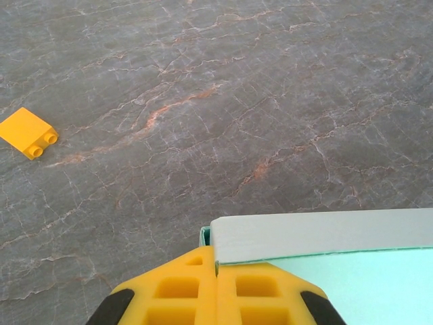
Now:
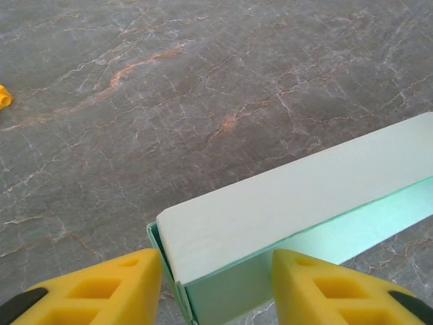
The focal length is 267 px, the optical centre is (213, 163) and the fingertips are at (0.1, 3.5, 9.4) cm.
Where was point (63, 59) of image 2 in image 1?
[105, 99]
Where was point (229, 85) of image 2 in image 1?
[263, 128]
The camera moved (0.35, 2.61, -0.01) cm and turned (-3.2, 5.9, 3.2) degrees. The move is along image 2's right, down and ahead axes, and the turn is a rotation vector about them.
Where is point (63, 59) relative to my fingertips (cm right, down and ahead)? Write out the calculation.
Match in image 1: (105, 99)
Lens distortion: small
Corrected for the turn = (105, 99) rotated by (3.2, -5.9, -3.2) degrees = (65, 87)
Parallax in y = 87 − 59 = 28 px
Pixels from centre = 87 − 163 = -76 px
Depth = (focal length × move down − pixels from centre × move ahead) / parallax = (267 × 2.61 − (-76) × (-0.01)) / 28 = (696.87 − 0.76) / 28 = 696.11 / 28 = 24.9 cm
Right of the camera ≈ -14.2 cm
Down from the camera ≈ -9.7 cm
Offset = (right, down, depth) − fingertips = (-14.2, -9.7, 24.9) − (0.1, 3.5, 9.4) = (-14.3, -13.2, 15.5) cm
Is that point where the fingertips would close? no
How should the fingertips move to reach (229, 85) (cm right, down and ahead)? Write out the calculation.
Match in image 1: (263, 128)
Lens distortion: small
Corrected for the turn = (263, 128) rotated by (3.2, -5.9, -3.2) degrees = (233, 111)
Parallax in y = 111 − 85 = 26 px
Pixels from centre = 111 − 163 = -52 px
Depth = (focal length × move down − pixels from centre × move ahead) / parallax = (267 × 2.61 − (-52) × (-0.01)) / 26 = (696.87 − 0.52) / 26 = 696.35 / 26 = 26.8 cm
Right of the camera = (x − centre x) × depth / focal length = (229 − 213) × 26.8 / 267 = 1.6 cm
Down from the camera = (y − centre y) × depth / focal length = (85 − 163) × 26.8 / 267 = -7.8 cm
Offset = (right, down, depth) − fingertips = (1.6, -7.8, 26.8) − (0.1, 3.5, 9.4) = (1.5, -11.3, 17.4) cm
Is that point where the fingertips would close? no
